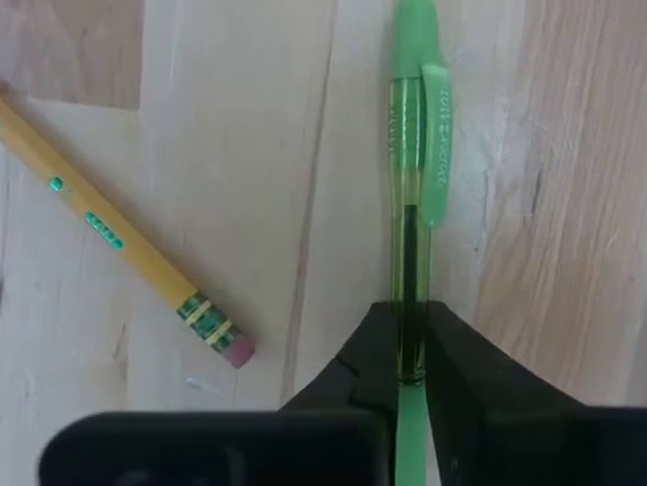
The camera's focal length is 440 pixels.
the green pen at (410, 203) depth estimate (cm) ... 10
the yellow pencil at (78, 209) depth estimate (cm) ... 10
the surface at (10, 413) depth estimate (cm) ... 11
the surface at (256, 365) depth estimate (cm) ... 11
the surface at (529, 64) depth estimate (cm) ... 9
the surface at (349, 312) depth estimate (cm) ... 10
